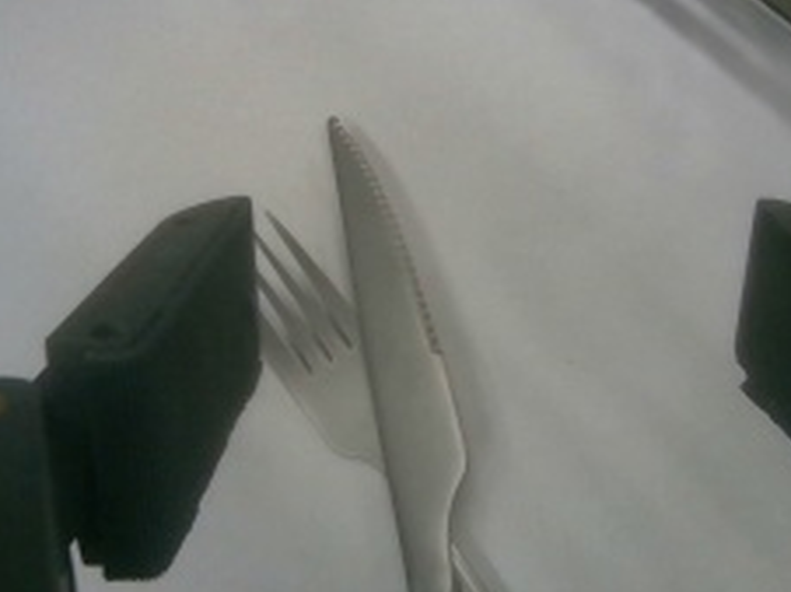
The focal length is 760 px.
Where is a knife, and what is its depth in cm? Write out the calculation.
Position in the image: (421, 446)
Endpoints: (367, 370), (440, 357)
Span in the image = sqrt((440 - 367)**2 + (370 - 357)**2) = 74 px
True span ~ 1.8 cm
Distance = focal length * true span / span in the image = 760 * 1.8 / 74 = 18.5 cm
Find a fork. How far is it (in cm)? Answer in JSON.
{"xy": [309, 341], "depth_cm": 19.6}
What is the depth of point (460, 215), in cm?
20.4
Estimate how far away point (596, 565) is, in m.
0.17
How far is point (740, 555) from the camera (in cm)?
16.7
